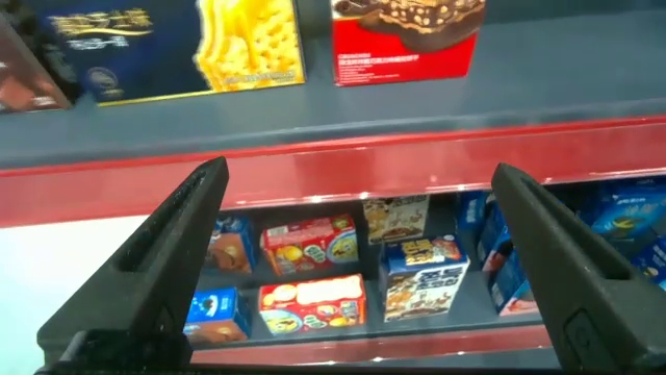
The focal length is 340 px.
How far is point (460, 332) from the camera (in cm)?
49.4
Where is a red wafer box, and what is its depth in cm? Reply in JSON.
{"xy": [403, 40], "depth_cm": 22.5}
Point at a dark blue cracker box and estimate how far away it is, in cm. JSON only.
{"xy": [219, 317], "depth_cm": 45.1}
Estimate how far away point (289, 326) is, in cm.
48.9
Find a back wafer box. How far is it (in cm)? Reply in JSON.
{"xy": [156, 50], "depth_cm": 22.8}
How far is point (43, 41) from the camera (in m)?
0.229
